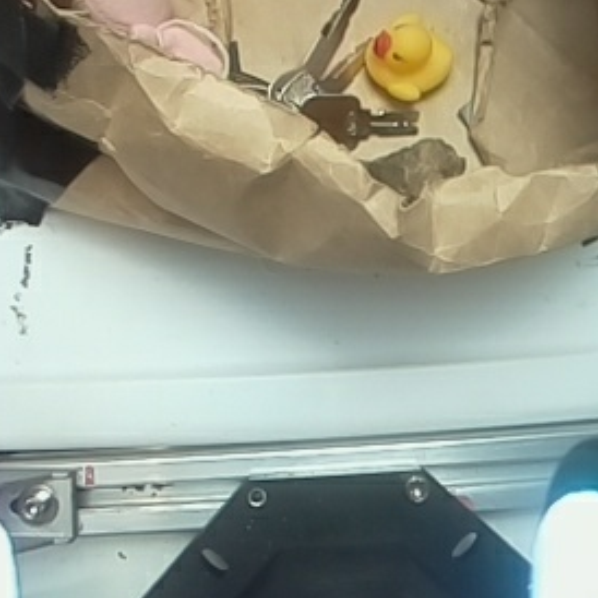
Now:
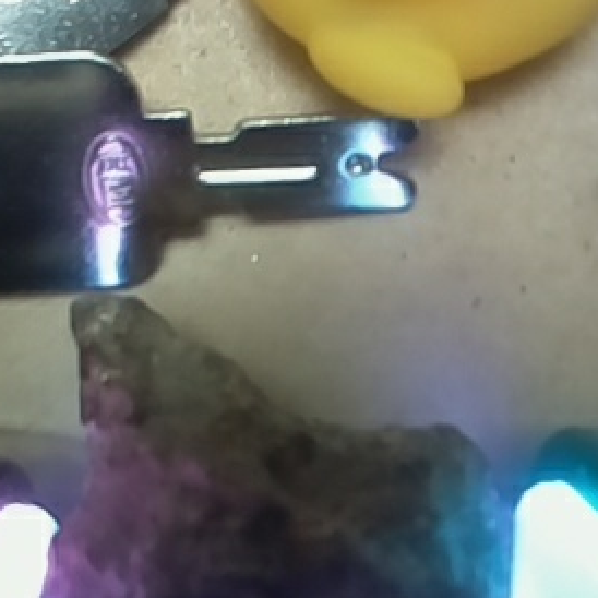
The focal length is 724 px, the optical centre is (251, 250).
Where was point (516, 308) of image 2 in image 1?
[440, 143]
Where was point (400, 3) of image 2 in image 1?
[408, 78]
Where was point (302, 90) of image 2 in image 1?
[385, 100]
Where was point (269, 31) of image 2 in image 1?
[376, 87]
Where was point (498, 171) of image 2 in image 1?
[431, 113]
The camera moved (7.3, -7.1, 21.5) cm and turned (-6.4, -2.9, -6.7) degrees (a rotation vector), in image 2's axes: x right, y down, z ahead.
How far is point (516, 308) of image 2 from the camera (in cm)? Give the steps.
In image 1: (440, 143)
Lens distortion: small
Corrected for the turn = (440, 143) rotated by (6.4, 2.9, 6.7) degrees = (501, 83)
Shift in y = 83 - 308 = -225 px
Pixels from centre = 83 - 250 = -167 px
Depth = (focal length × move down - pixels from centre × move ahead) / shift = (724 × (-7.1) - (-167) × 21.5) / (-225) = (-5140.4 - (-3590.5)) / (-225) = -1549.9 / (-225) = 6.9 cm
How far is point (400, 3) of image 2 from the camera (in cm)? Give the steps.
In image 1: (408, 78)
Lens distortion: small
Corrected for the turn = (408, 78) rotated by (6.4, 2.9, 6.7) degrees = (477, 10)
Shift in x = 477 - 400 = 77 px
Pixels from centre = 477 - 251 = 226 px
Depth = (focal length × move right - pixels from centre × move ahead) / shift = (724 × 7.3 - 226 × 21.5) / 77 = (5285.2 - 4859) / 77 = 426.2 / 77 = 5.5 cm
